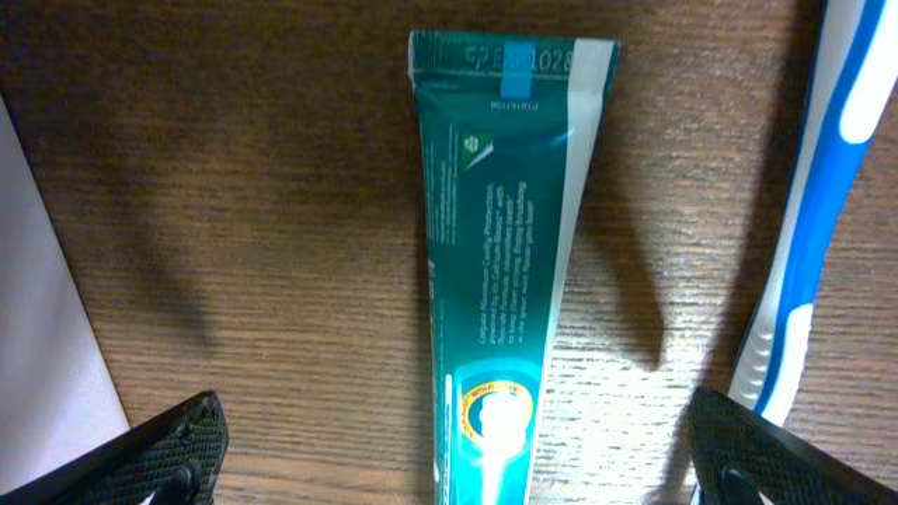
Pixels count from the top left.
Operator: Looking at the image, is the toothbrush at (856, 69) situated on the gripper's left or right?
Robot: right
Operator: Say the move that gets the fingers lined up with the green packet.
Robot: 1.1 centimetres to the right, 6.4 centimetres up
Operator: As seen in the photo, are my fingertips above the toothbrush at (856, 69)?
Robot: no
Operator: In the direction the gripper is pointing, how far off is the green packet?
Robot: approximately 0.9 centimetres
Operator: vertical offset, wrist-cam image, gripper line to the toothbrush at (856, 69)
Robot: 6.8 centimetres up
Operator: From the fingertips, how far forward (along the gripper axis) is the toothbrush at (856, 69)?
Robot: approximately 0.6 centimetres
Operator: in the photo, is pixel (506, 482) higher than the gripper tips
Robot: no
